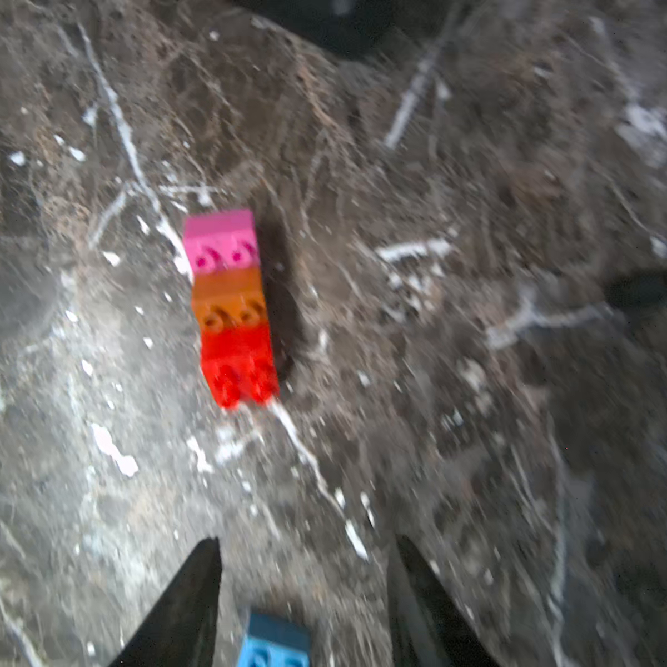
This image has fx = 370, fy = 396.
- the pink brick at [219, 234] side-to-side offset from the fingertips: 1.4 in to the left
- the small blue studded brick at [274, 642] left-right relation to gripper: Left
- the small blue studded brick at [274, 642] along-axis offset from the jaw tips: 1.5 in
- the pink brick at [219, 234] approach depth from the fingertips: 4.0 in
- the orange brick at [226, 293] L/R of the gripper: Left
